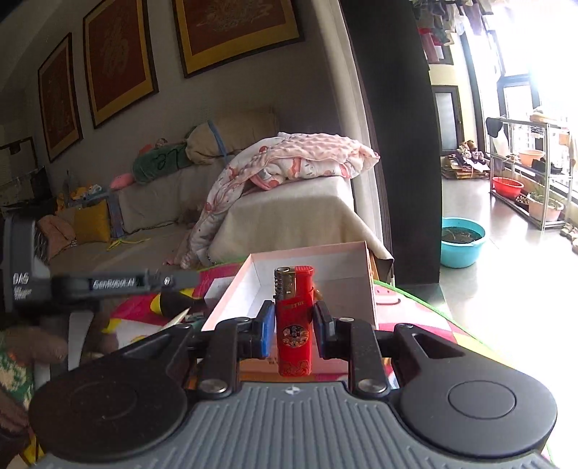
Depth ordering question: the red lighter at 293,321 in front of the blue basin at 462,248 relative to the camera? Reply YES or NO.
YES
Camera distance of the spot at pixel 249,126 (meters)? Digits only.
1.122
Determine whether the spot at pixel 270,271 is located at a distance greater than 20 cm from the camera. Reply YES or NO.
YES
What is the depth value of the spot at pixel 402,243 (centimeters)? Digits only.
109.6
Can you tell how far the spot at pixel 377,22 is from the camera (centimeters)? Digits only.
68.7
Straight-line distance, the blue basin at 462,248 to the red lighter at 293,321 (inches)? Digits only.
51.9
